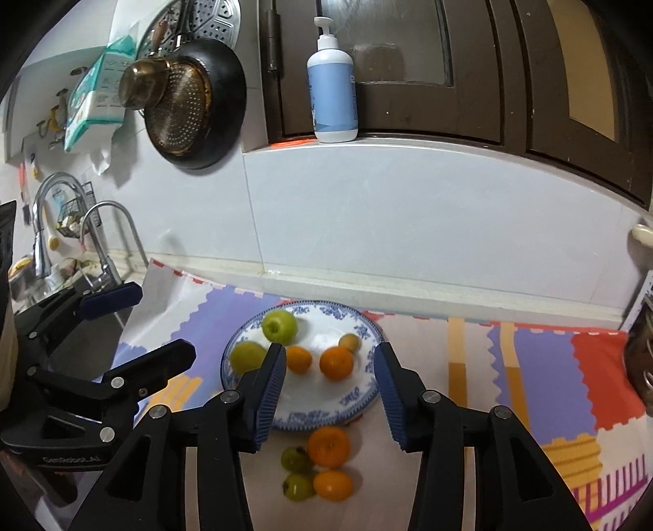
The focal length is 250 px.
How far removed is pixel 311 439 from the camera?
0.201 m

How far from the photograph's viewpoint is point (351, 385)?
275mm

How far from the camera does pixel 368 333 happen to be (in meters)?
0.338

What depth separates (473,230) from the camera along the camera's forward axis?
28.3cm

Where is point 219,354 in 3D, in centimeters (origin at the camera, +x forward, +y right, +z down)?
(33.1, -16.1, 10.7)

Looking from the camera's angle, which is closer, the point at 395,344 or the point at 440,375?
the point at 440,375

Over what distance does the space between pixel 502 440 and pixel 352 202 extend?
307mm

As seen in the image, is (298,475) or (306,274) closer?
(298,475)

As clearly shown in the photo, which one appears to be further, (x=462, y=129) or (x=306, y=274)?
(x=306, y=274)

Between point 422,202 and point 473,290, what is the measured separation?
0.495 ft

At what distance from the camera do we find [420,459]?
7.63 inches

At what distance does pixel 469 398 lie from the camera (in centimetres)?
24.3

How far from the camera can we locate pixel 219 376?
0.977ft

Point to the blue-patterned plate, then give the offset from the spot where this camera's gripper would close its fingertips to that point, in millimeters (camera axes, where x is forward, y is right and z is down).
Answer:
(355,402), offset (120, 26, 95)

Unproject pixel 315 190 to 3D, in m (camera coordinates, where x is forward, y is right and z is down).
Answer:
(0.323, -0.020, -0.121)

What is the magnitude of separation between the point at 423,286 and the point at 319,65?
33.4 cm

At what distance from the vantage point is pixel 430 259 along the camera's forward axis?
0.326 meters

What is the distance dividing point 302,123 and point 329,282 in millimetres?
256
